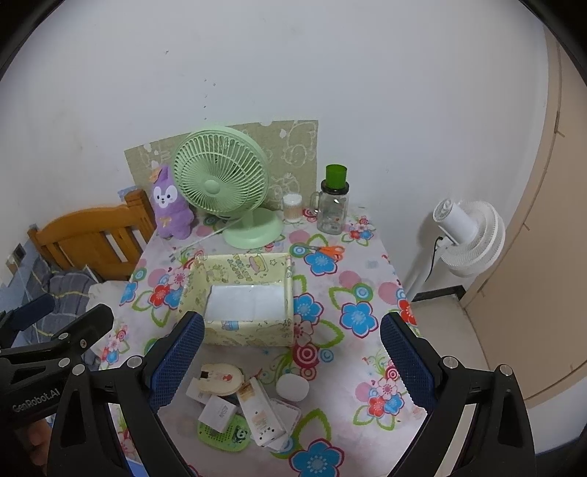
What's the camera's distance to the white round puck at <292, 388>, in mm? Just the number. 329
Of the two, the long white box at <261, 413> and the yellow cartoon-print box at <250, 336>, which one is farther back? yellow cartoon-print box
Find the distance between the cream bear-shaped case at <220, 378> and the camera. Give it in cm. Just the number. 33
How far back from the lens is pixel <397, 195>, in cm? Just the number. 71
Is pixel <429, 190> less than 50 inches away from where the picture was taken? yes
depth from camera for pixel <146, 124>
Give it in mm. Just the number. 480
